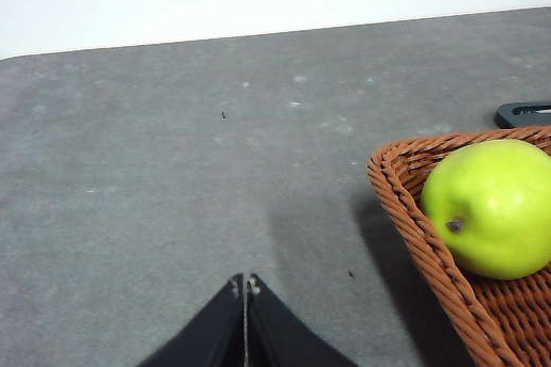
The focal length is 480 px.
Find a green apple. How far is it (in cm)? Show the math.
Location: (500, 209)
Edge pixels: (460, 149), (546, 264)
Apparent size = √((546 − 460)² + (264 − 149)²) = 144 px
Physical size ≈ 7.1 cm
Distance from the camera = focal length × physical size ÷ apparent size = 480 × 7.1 ÷ 144 = 23.7 cm
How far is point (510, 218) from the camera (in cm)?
23.0
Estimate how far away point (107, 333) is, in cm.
27.6
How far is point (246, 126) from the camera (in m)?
0.48
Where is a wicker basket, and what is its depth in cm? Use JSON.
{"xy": [493, 298], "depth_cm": 26.0}
